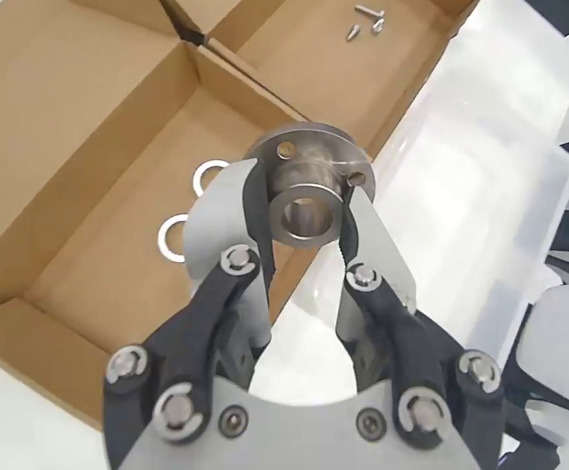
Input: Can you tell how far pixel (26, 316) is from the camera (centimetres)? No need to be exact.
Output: 31 cm.
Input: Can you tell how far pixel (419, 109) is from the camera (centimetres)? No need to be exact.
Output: 41 cm.
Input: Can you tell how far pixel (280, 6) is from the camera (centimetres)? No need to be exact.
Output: 39 cm.
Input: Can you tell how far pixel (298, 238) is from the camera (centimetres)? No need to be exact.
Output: 13 cm.
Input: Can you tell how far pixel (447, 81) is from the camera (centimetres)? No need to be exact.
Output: 42 cm.
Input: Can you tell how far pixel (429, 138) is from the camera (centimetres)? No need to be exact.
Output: 42 cm.
